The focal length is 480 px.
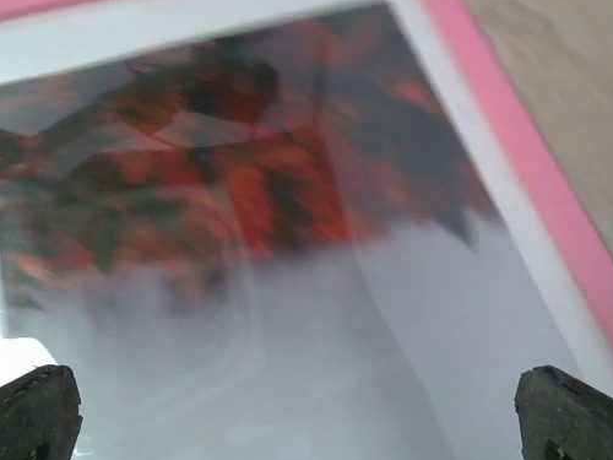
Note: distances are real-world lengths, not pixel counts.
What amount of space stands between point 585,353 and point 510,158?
10.8cm

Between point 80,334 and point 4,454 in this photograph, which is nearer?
point 4,454

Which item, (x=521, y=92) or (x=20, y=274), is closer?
(x=20, y=274)

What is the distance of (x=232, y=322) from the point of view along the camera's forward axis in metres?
0.234

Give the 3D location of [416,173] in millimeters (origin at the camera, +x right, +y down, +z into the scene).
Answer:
(60, -31, 265)

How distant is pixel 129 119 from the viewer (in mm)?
266

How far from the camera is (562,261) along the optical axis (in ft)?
0.834

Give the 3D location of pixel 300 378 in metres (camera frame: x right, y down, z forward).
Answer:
(-0.003, 0.071, 0.230)

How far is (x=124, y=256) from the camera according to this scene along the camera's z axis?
0.240 meters

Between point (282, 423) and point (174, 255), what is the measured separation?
97 millimetres

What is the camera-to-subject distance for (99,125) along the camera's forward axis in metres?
0.264

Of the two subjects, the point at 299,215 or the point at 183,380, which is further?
the point at 299,215

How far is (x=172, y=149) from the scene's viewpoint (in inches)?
10.27

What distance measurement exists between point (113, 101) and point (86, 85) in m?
0.021

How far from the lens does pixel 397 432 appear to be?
0.222 m

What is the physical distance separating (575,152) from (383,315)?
0.527 feet

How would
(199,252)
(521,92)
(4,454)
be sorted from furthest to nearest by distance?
(521,92), (199,252), (4,454)

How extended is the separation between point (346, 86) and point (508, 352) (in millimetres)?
169

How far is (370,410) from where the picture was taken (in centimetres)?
22.5

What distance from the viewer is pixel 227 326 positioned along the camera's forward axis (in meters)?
0.233

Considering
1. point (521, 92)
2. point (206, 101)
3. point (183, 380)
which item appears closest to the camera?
point (183, 380)

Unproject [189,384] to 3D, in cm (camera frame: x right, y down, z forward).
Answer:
(-5.4, 7.1, 22.0)

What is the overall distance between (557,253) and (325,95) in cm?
15.3
